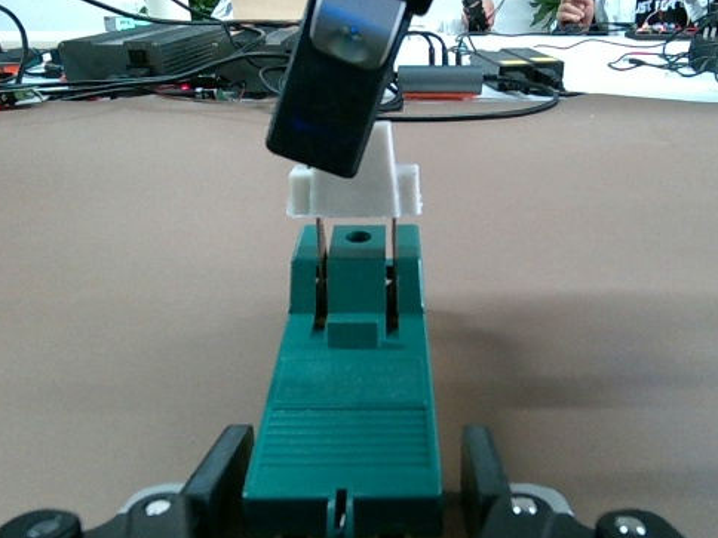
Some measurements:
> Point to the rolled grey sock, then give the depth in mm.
There isn't a rolled grey sock in this view.
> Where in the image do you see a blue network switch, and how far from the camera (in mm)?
I can't see the blue network switch here.
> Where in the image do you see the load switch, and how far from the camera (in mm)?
(347,420), 143 millimeters
